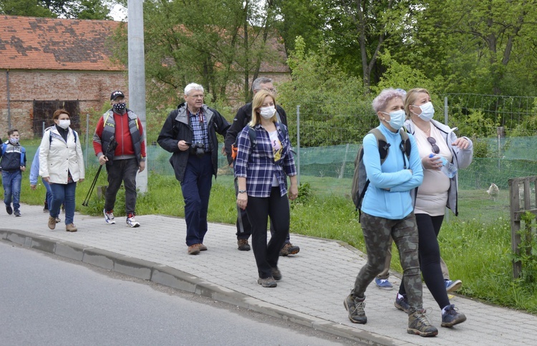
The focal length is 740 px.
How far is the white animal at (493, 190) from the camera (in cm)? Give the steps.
Endpoints: (497, 185), (490, 196)
Real size: about 18.5 cm
Apparent size = sqrt((497 - 490)^2 + (196 - 185)^2) = 13 px
Distance from the camera = focal length * real size / apparent size = 740 * 18.5 / 13 = 1053.1 cm
